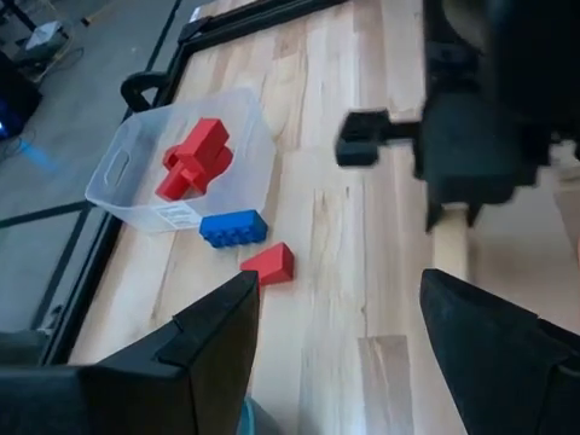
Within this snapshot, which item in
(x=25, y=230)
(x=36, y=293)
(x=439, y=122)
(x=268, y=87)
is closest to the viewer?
(x=439, y=122)

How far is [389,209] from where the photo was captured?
1.243 feet

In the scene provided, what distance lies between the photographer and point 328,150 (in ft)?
1.51

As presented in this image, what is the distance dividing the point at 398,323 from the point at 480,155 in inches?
6.53

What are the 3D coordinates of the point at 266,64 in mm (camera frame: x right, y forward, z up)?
(-37, 624, 243)

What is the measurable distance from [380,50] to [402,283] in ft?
1.16

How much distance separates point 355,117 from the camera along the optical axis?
0.997 ft

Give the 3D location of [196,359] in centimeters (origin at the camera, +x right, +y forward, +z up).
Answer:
(-1.5, 6.2, -2.2)

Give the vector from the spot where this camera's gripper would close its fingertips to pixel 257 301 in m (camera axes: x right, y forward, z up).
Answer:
(-0.022, -0.008, -0.001)

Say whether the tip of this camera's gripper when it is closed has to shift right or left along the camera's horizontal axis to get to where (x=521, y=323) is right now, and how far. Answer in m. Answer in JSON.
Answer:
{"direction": "right", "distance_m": 0.029}

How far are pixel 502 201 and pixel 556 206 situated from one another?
0.16 metres

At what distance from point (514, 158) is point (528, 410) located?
158 mm

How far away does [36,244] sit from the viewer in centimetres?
221.6

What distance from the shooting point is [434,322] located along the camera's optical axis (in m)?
0.10

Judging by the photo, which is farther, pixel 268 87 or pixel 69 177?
pixel 69 177

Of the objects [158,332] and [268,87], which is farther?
[268,87]

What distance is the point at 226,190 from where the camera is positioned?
0.40m

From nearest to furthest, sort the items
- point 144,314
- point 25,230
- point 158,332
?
1. point 158,332
2. point 144,314
3. point 25,230

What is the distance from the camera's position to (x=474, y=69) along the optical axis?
21.5 cm

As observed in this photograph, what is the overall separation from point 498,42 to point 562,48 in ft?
0.08

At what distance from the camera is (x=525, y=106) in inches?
5.92

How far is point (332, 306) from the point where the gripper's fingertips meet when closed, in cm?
24.4

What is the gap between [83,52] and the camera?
3.73 metres

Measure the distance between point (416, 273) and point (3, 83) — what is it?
3.88m

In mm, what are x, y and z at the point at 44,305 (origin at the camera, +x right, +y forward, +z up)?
(-1174, 1890, -419)

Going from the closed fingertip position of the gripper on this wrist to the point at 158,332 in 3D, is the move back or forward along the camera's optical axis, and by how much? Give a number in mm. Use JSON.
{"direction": "back", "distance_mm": 39}

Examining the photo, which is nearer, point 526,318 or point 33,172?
point 526,318
